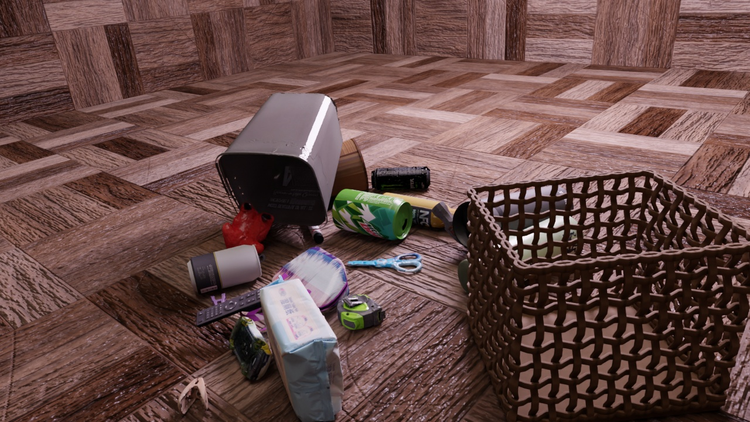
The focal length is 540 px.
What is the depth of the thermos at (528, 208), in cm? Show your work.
Opposite edges: (453, 226), (565, 192)
Physical size across the view: about 21.0 cm
Size in pixels = sqrt((565 - 453)^2 + (226 - 192)^2) = 117 px
Depth = focal length * physical size / size in pixels = 540 * 21.0 / 117 = 96.9 cm
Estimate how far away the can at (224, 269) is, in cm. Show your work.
Opposite edges: (190, 277), (260, 260)
Physical size across the view: about 12.4 cm
Size in pixels = sqrt((260 - 190)^2 + (277 - 260)^2) = 72 px
Depth = focal length * physical size / size in pixels = 540 * 12.4 / 72 = 93.0 cm
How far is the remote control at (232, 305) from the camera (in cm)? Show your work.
Opposite edges: (196, 319), (259, 297)
Physical size across the view: about 9.9 cm
Size in pixels = sqrt((259 - 196)^2 + (319 - 297)^2) = 67 px
Depth = focal length * physical size / size in pixels = 540 * 9.9 / 67 = 79.8 cm
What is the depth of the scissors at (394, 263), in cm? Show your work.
Opposite edges: (346, 265), (422, 257)
Physical size across the view: about 13.6 cm
Size in pixels = sqrt((422 - 346)^2 + (265 - 257)^2) = 76 px
Depth = focal length * physical size / size in pixels = 540 * 13.6 / 76 = 96.6 cm
